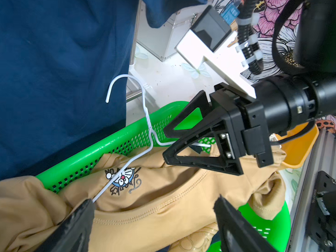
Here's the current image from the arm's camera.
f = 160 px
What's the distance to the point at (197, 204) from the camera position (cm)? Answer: 21.3 cm
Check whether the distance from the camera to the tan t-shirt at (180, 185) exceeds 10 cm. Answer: yes
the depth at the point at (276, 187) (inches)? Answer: 10.3 in
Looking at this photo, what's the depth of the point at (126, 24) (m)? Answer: 0.163 m
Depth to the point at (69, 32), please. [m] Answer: 0.168 m
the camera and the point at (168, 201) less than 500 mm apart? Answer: yes
